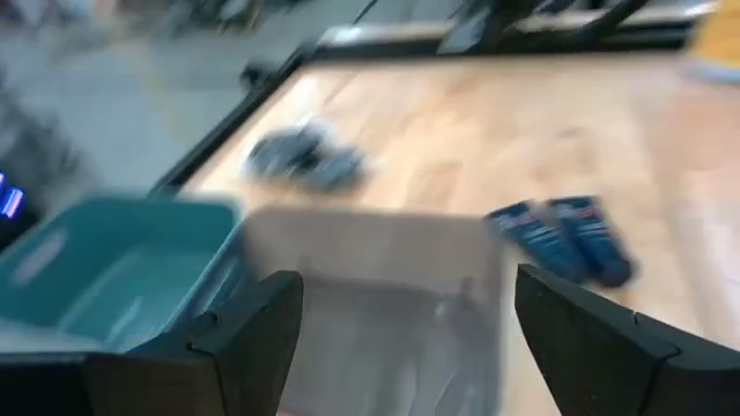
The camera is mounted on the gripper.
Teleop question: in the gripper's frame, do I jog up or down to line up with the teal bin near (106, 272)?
Down.
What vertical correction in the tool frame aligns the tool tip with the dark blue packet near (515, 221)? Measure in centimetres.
Down 6.8cm.
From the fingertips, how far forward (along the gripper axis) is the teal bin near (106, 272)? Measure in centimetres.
23.8cm.
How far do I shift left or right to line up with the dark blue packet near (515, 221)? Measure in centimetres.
Right 11.7cm.
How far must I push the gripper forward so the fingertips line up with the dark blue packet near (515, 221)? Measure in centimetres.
21.8cm.
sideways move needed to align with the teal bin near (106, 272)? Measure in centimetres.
Left 28.4cm.
